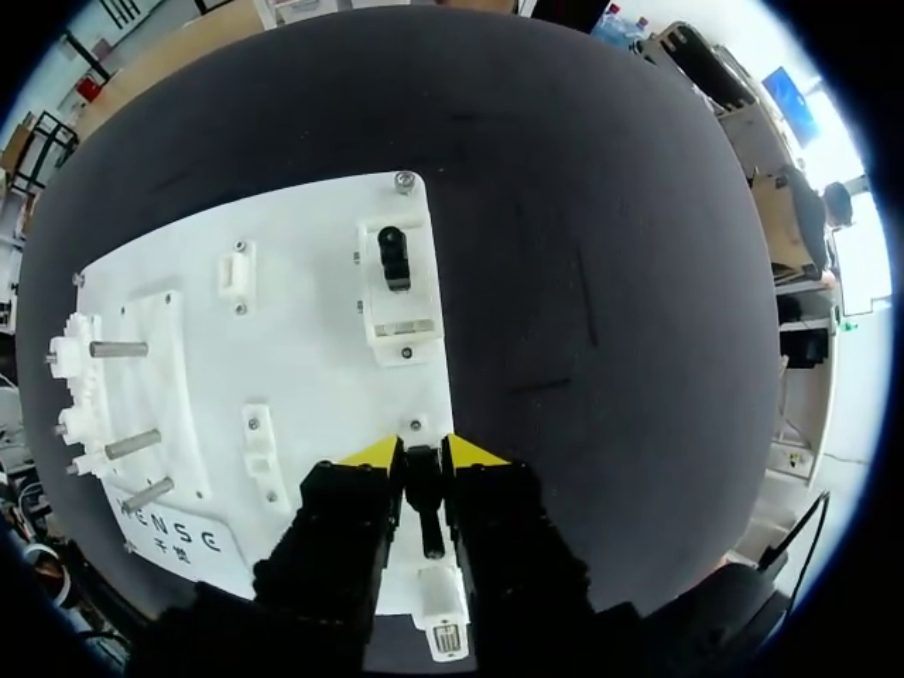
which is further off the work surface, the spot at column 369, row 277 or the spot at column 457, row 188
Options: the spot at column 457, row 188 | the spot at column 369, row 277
the spot at column 369, row 277
